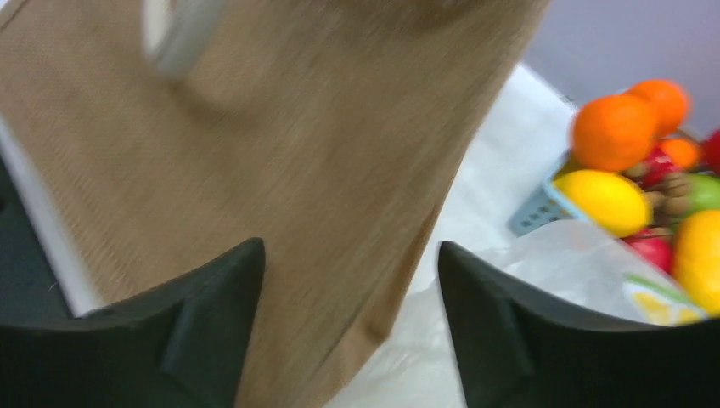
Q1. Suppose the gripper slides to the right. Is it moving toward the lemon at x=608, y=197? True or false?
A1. True

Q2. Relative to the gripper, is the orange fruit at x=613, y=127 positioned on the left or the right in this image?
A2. right

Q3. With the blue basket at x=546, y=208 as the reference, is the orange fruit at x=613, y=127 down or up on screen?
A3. up

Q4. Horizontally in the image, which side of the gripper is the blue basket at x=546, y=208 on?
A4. right

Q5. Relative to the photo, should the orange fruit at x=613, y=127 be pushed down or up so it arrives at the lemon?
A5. down

